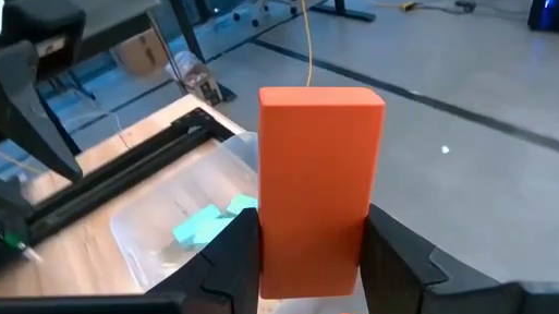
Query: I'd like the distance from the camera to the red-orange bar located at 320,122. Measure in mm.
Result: About 81 millimetres from the camera.
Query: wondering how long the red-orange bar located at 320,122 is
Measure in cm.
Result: 5.7 centimetres.
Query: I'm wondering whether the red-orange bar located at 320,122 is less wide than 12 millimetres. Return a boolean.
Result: False
